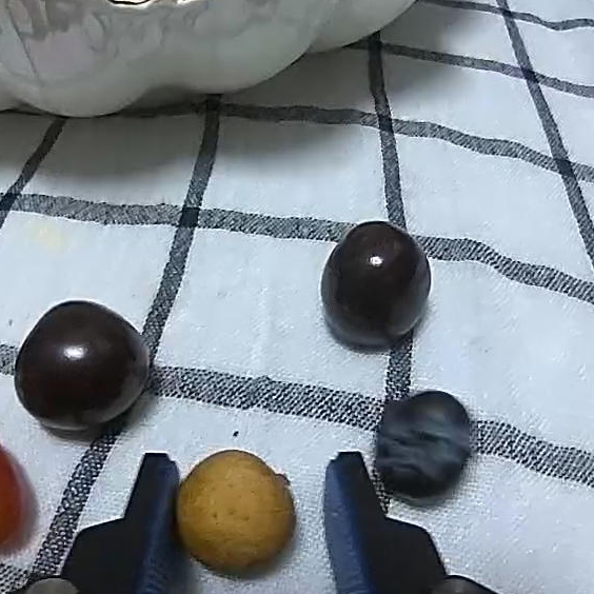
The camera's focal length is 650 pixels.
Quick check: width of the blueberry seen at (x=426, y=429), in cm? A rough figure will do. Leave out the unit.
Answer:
2
